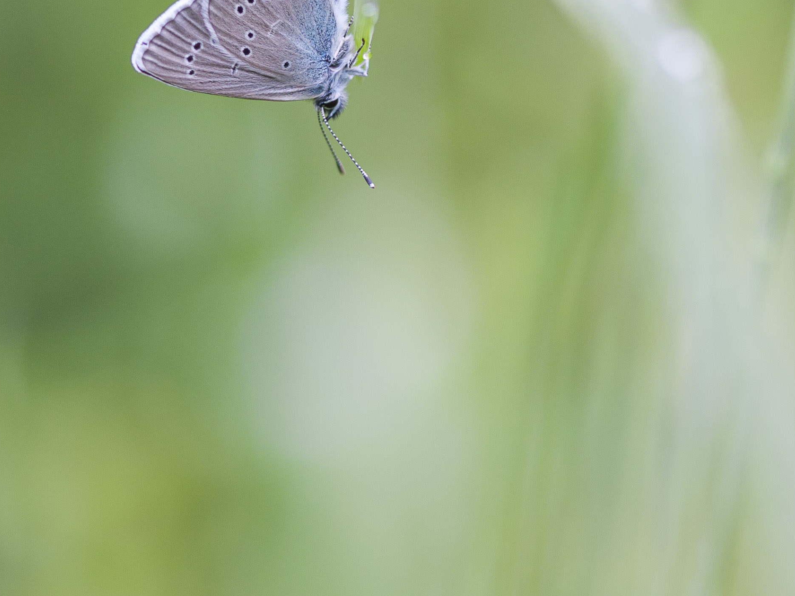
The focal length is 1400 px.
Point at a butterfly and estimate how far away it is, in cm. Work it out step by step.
Position in the image: (261, 33)
Edges: (148, 26), (362, 40)
Span in pixels = √((362 - 148)² + (40 - 26)²) = 214 px
True span ≈ 1.7 cm
Depth = focal length · true span / span in pixels = 1400 · 1.7 / 214 = 11.1 cm
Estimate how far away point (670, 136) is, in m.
0.12
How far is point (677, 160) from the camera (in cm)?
11.9
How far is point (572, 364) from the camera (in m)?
0.14
